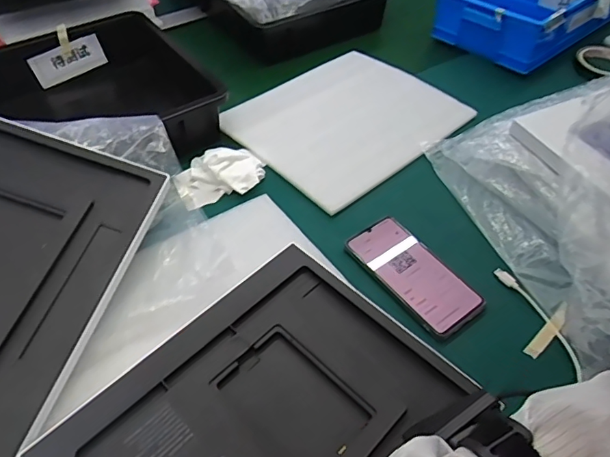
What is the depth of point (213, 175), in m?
0.606
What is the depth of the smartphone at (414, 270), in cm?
53.4
